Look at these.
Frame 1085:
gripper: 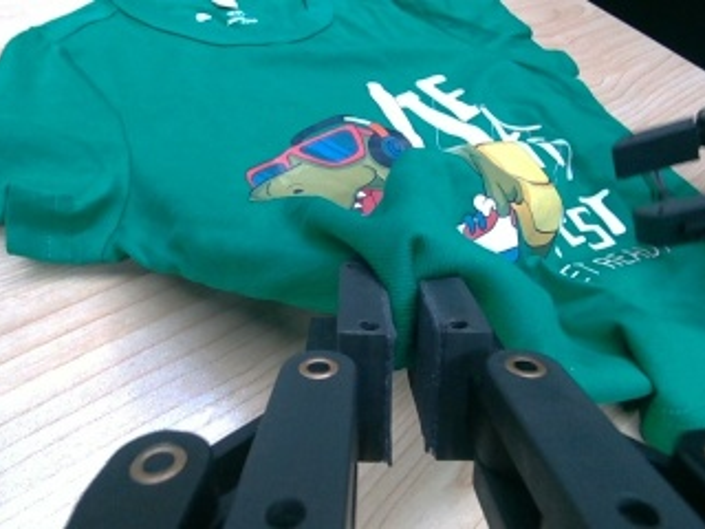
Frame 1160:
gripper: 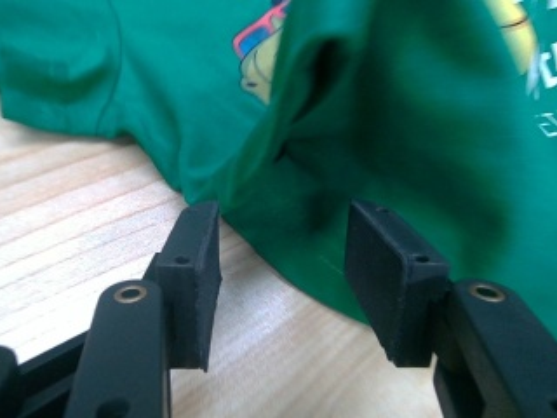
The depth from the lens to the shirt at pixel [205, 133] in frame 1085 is 24cm.
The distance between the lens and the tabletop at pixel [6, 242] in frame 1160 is 11cm.
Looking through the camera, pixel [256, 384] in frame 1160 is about 11cm away.
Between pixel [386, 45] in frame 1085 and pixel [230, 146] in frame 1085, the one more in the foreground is pixel [230, 146] in frame 1085.
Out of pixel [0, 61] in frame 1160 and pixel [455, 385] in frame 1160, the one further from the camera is pixel [0, 61] in frame 1160.
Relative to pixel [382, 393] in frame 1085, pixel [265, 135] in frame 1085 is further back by 17cm.
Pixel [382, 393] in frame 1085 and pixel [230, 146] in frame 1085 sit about 19cm from each other.
